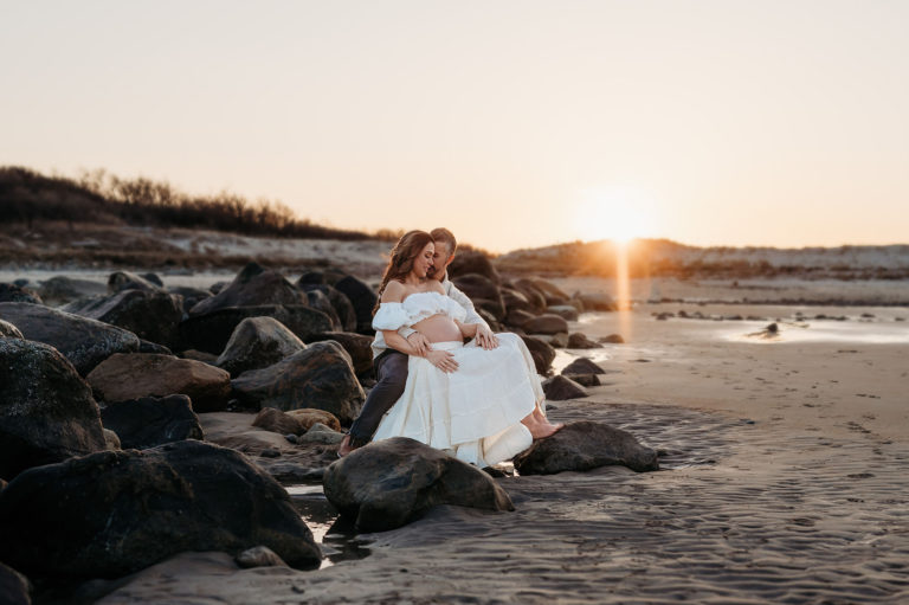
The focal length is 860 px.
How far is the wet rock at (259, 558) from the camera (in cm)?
390.2
